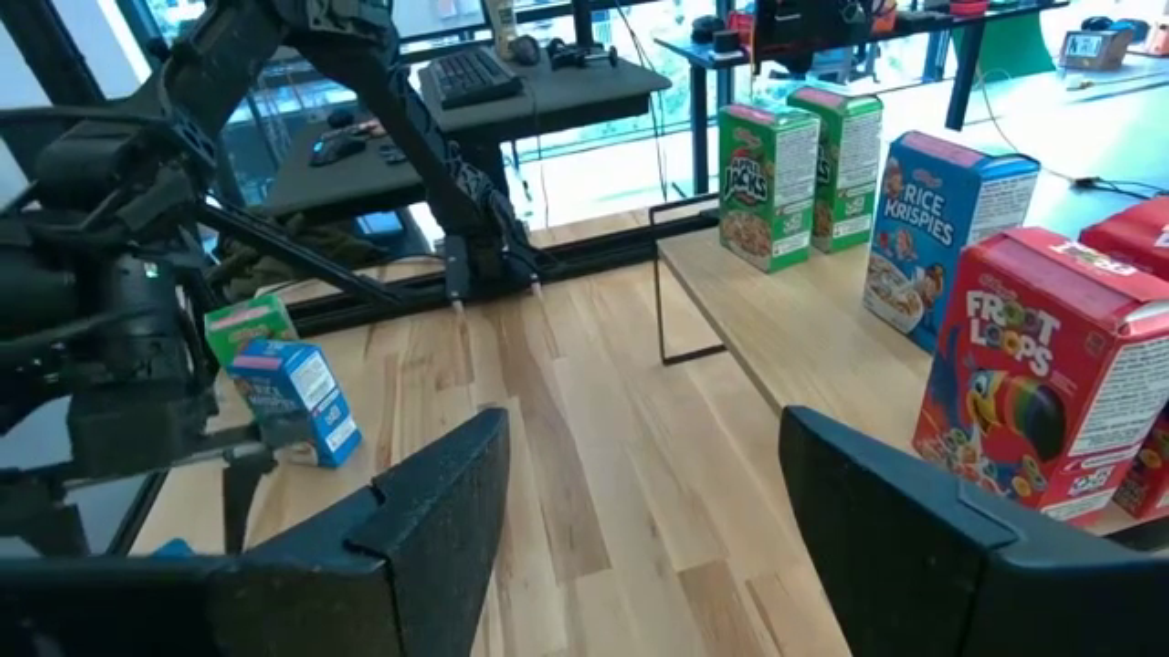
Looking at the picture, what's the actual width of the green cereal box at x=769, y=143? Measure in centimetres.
7.6 cm
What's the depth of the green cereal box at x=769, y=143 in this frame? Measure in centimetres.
43.3 cm
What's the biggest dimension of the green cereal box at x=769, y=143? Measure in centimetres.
12.3 cm
